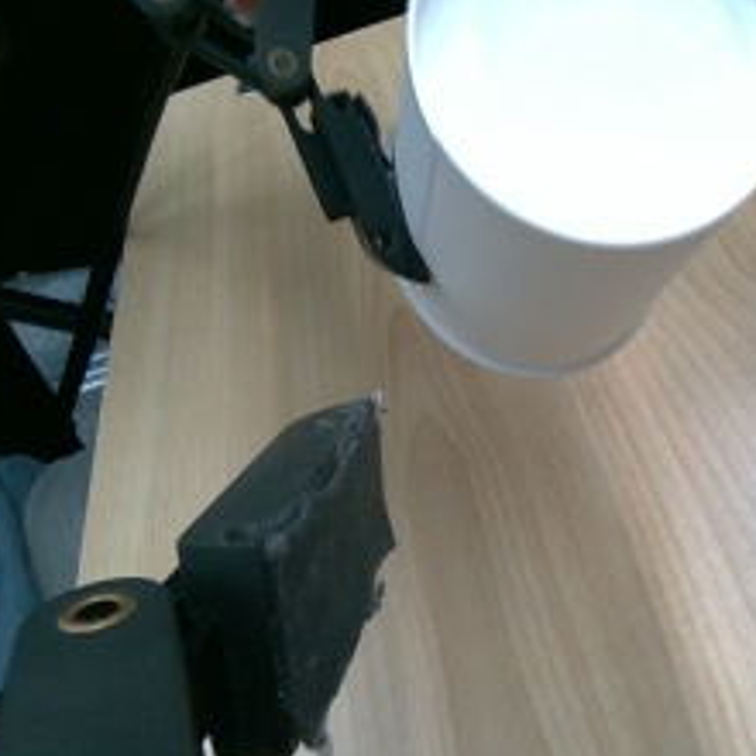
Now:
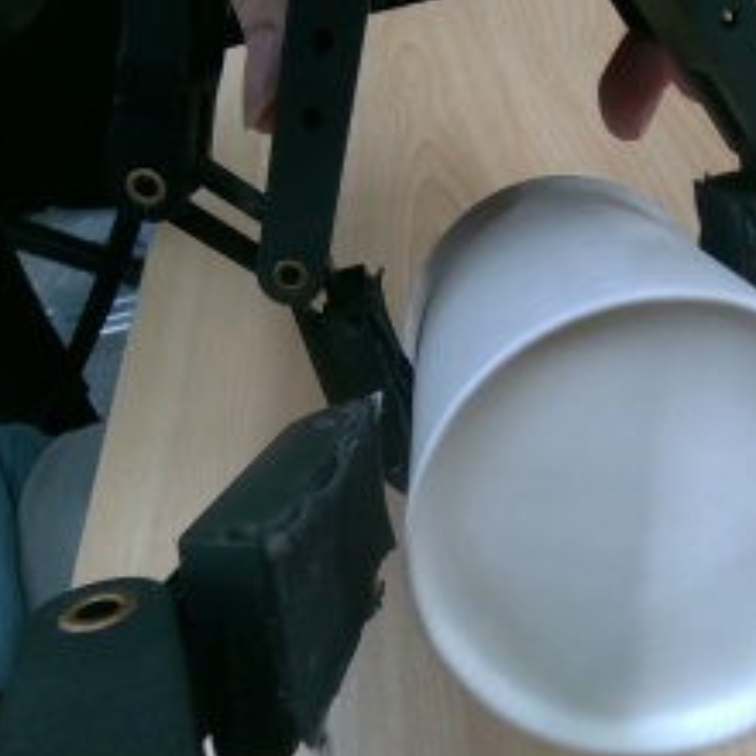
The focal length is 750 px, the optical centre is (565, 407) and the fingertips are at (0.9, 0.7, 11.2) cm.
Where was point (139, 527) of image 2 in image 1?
[133, 529]
